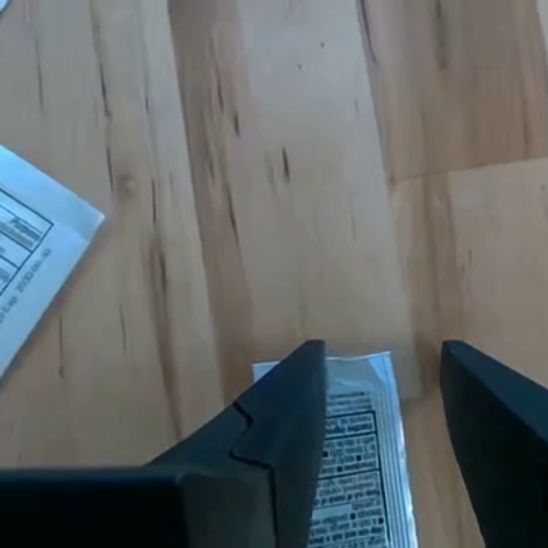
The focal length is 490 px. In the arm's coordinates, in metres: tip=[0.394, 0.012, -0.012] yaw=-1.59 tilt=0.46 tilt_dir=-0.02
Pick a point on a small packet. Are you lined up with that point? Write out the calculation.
Small packet: pixel (360, 443)
Spot straight below the gripper: (385, 359)
Gap right in the image ≈ -0.006 m
Gap up in the image ≈ -0.019 m
Image right, in the arm's axes = (cos(yaw), sin(yaw)) = (cos(-1.59), sin(-1.59)) = (-0.019, -1.000)
Image up, in the arm's axes = (-sin(yaw), cos(yaw)) = (1.000, -0.019)
Move = gap right × image right + gap up × image up = -0.006 × (-0.019, -1.000) + (-0.019) × (1.000, -0.019) = (-0.019, 0.006) m
Goal = tip + move = (0.394, 0.012) + (-0.019, 0.006) = (0.375, 0.018) m
Distance to move = √((-0.019)² + 0.006²) = 0.01992 m
Lined up (within 0.02 m)? 0.01992 < 0.02, so yes
